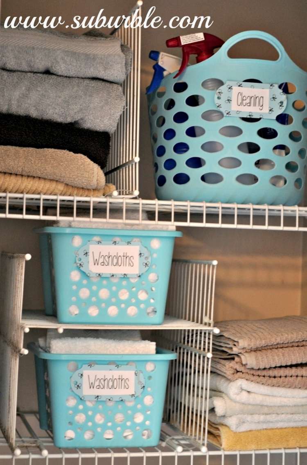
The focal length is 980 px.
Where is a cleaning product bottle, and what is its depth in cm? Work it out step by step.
Position in the image: (195, 47)
Edge pixels: (166, 46), (223, 40)
Size in pixels = √((223 - 166)² + (46 - 40)²) = 57 px
True size ≈ 9.4 cm
Depth = focal length × true size / size in pixels = 980 × 9.4 / 57 = 161.6 cm
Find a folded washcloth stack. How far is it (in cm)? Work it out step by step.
Position in the image: (96, 342)
Edge pixels: (38, 340), (154, 343)
Size in pixels = √((154 - 38)² + (343 - 340)²) = 116 px
True size ≈ 18.7 cm
Depth = focal length × true size / size in pixels = 980 × 18.7 / 116 = 158.0 cm
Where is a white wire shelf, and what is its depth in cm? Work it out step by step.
Position in the image: (54, 322)
Edge pixels: (21, 321), (215, 329)
Size in pixels = √((215 - 21)² + (329 - 321)²) = 194 px
True size ≈ 31.3 cm
Depth = focal length × true size / size in pixels = 980 × 31.3 / 194 = 158.1 cm
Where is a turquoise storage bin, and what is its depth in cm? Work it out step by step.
Position in the image: (103, 409)
Edge pixels: (37, 396), (163, 402)
Size in pixels = √((163 - 37)² + (402 - 396)²) = 126 px
True size ≈ 20.0 cm
Depth = focal length × true size / size in pixels = 980 × 20.0 / 126 = 155.6 cm
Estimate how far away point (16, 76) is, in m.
1.502
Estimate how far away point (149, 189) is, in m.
1.874
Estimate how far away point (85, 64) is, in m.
1.525
